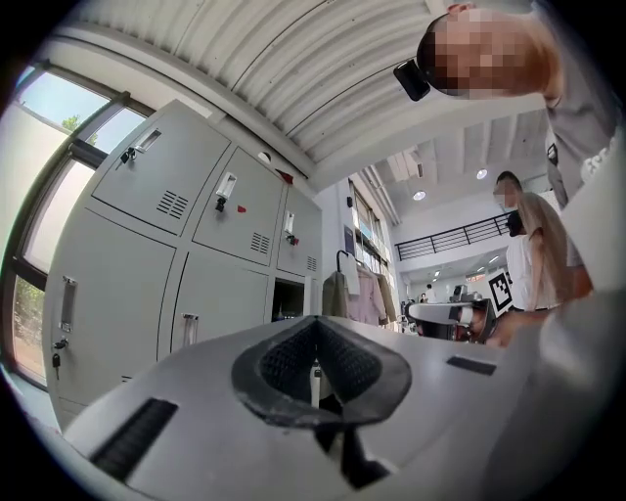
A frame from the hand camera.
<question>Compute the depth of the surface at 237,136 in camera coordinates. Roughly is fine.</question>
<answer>100 centimetres</answer>
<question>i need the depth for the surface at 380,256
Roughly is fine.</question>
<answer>388 centimetres</answer>
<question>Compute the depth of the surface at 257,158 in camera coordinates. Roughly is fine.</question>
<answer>55 centimetres</answer>
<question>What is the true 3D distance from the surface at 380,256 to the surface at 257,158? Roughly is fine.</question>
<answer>398 centimetres</answer>
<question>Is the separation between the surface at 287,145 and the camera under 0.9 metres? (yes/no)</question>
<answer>no</answer>
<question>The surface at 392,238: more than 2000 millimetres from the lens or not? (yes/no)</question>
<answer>yes</answer>
